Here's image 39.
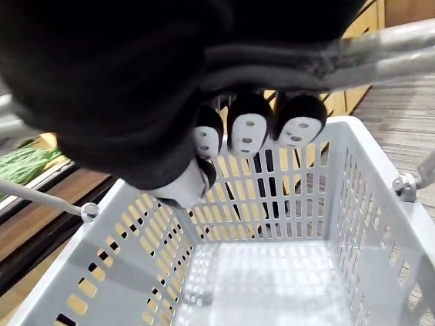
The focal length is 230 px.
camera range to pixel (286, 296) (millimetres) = 317
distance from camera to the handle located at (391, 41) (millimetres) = 71
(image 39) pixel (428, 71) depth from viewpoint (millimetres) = 69
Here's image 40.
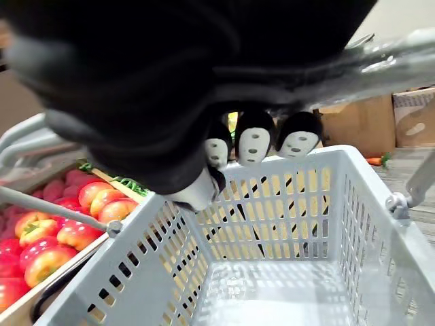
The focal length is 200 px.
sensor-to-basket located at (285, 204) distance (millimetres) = 310
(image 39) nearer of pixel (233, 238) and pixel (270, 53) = pixel (270, 53)
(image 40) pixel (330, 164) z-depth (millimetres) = 254
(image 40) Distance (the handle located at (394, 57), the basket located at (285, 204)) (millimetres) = 269
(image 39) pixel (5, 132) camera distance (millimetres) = 68
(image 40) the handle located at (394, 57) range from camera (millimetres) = 61
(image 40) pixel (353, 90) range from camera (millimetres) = 66
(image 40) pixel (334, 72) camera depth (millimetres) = 64
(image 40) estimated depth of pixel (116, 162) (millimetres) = 66
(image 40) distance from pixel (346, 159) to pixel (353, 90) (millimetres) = 200
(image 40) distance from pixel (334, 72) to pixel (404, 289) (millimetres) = 152
